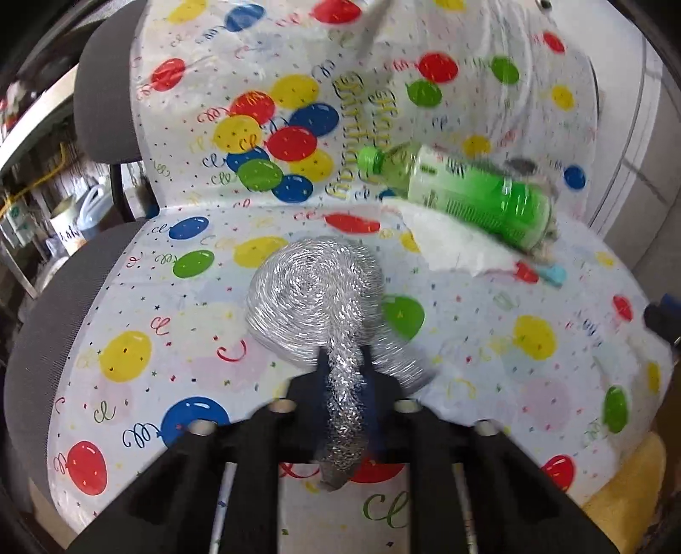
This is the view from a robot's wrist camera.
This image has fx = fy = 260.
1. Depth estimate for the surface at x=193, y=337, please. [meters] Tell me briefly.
Roughly 0.151 m from the viewpoint.
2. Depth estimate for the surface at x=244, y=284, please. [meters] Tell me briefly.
Roughly 0.182 m from the viewpoint.
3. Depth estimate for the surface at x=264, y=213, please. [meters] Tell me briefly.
Roughly 0.251 m from the viewpoint.
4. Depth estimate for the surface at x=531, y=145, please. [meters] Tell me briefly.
Roughly 0.258 m from the viewpoint.
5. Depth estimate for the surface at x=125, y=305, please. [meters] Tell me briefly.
Roughly 0.167 m from the viewpoint.
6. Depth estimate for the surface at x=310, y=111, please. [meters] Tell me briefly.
Roughly 0.219 m from the viewpoint.
